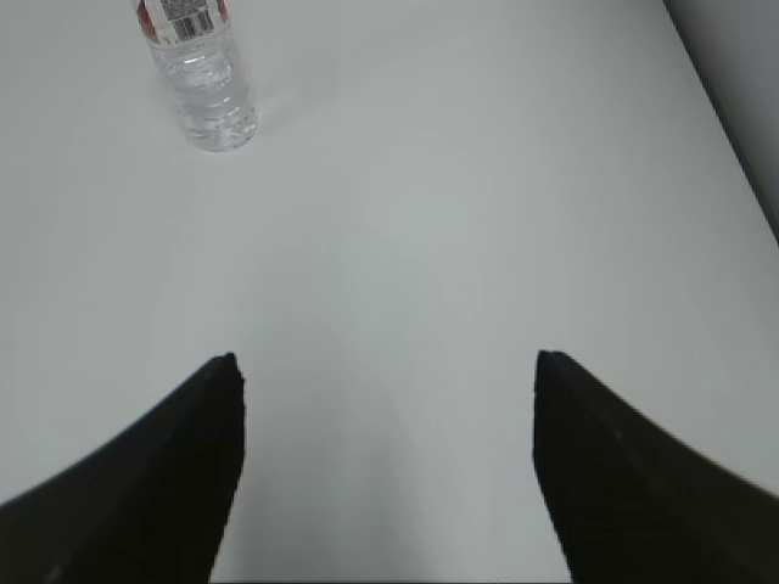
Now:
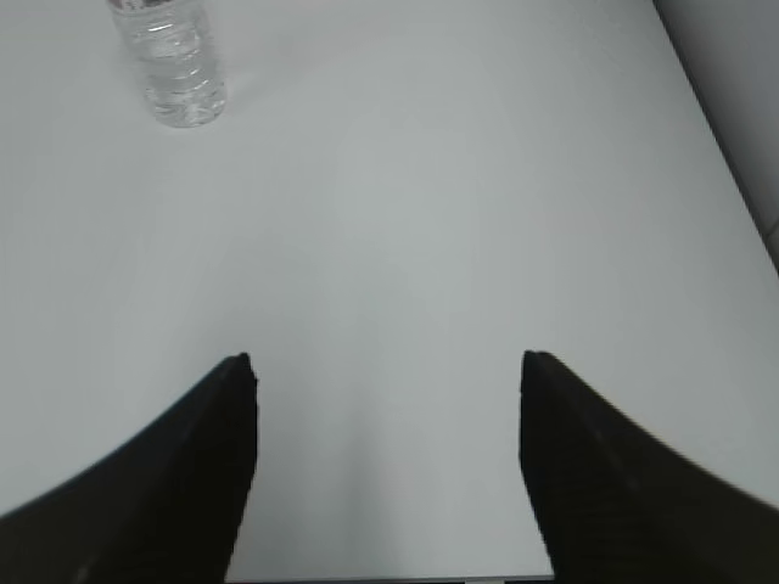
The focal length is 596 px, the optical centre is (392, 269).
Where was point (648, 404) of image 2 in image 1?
[667, 414]
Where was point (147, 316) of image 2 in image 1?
[184, 331]
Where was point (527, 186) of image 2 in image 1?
[547, 200]
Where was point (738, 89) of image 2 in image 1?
[758, 99]
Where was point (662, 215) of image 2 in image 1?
[682, 227]
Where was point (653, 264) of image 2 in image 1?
[672, 275]
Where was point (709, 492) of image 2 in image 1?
on the gripper
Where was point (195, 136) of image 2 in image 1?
[228, 160]
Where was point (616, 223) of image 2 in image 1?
[635, 235]
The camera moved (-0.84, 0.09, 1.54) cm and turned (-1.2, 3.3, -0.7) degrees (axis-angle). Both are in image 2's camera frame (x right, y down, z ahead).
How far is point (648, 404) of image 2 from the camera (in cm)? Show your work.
Match in image 1: (667, 414)
Lens distortion: small
Without the rotation = (667, 414) rotated by (1.2, -3.3, 0.7) degrees = (624, 401)
Parallax in x = 624 - 648 = -24 px
Pixels from centre = 624 - 392 = 232 px
Depth = (focal length * move right - pixels from centre * move ahead) / parallax = (596 * (-0.84) - 232 * 1.54) / (-24) = (-500.64 - 357.28) / (-24) = -857.92 / (-24) = 35.7 cm
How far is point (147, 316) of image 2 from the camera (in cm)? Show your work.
Match in image 1: (184, 331)
Lens distortion: small
Without the rotation = (184, 331) rotated by (1.2, -3.3, 0.7) degrees = (144, 317)
Parallax in x = 144 - 147 = -3 px, too small to triangulate
Depth ≈ 38.0 cm
